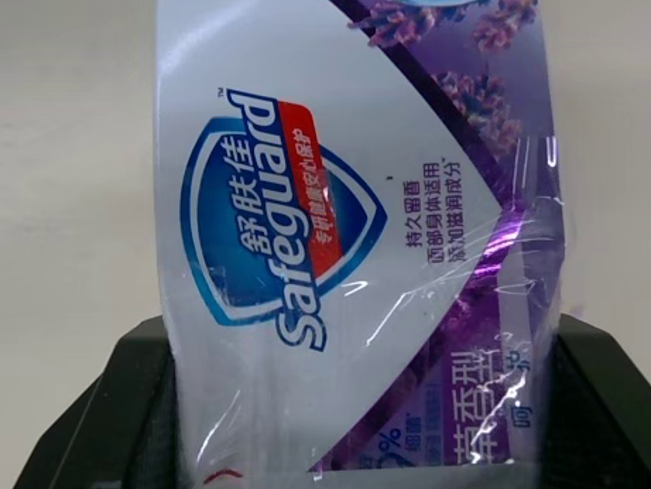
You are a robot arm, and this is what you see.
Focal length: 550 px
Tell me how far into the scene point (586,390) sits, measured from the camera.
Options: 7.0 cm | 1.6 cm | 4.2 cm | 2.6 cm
7.0 cm

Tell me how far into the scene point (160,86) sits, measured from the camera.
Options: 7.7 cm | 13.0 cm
7.7 cm

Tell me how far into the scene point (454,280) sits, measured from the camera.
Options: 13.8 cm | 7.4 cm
7.4 cm

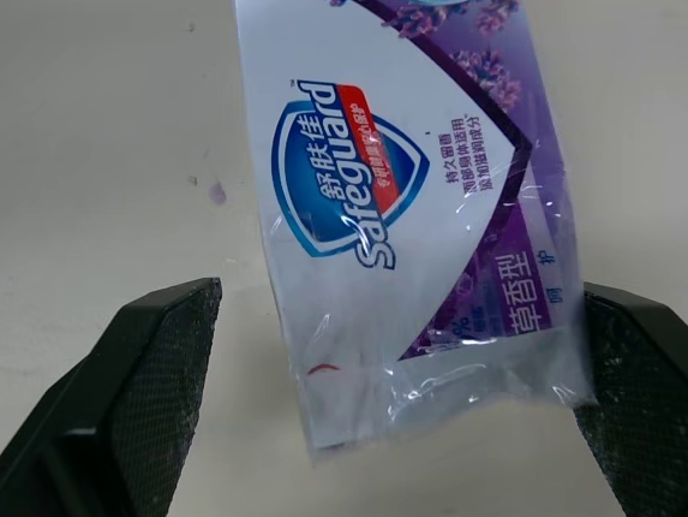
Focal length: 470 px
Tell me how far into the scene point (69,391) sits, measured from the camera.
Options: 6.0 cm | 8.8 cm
6.0 cm

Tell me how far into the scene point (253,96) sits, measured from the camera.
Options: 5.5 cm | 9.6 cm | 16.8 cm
9.6 cm

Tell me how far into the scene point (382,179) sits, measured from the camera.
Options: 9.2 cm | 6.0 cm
9.2 cm

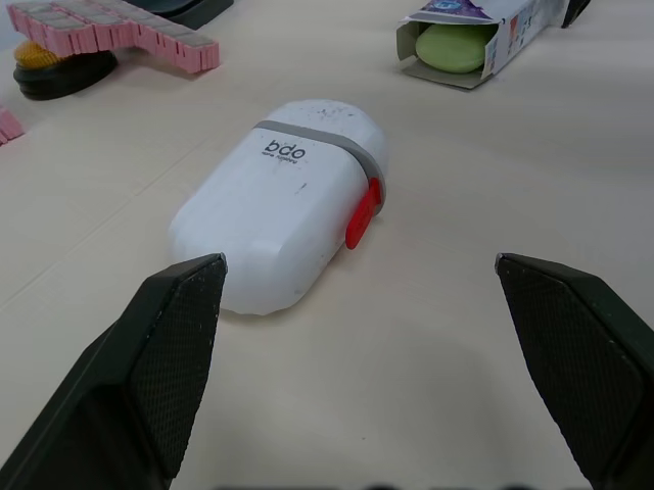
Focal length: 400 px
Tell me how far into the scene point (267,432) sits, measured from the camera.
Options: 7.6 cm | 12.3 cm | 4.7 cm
12.3 cm

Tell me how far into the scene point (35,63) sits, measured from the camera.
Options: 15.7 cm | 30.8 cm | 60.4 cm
30.8 cm

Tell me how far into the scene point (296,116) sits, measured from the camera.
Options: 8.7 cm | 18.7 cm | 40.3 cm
18.7 cm

